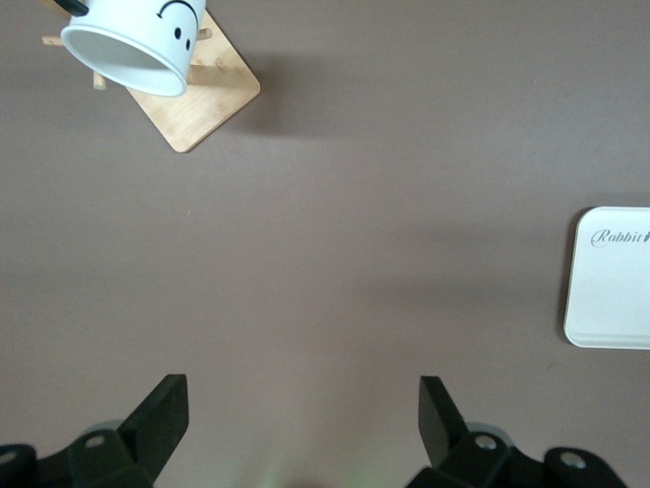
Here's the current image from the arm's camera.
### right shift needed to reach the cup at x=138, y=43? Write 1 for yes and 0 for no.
0

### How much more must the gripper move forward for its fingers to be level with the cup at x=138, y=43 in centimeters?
13.8

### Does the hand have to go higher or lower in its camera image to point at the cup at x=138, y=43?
up

